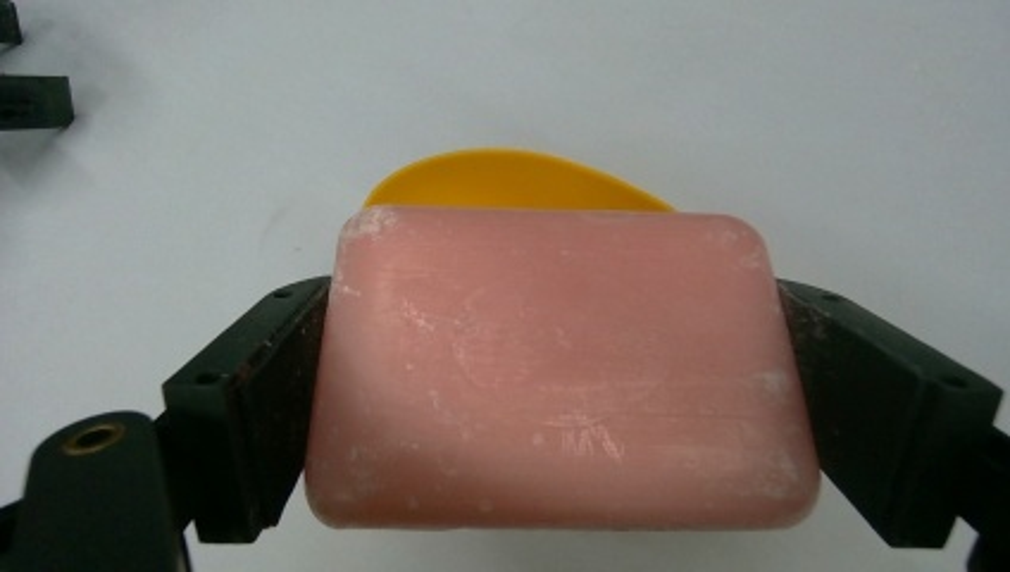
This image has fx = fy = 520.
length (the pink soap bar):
73 mm
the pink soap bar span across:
49 mm
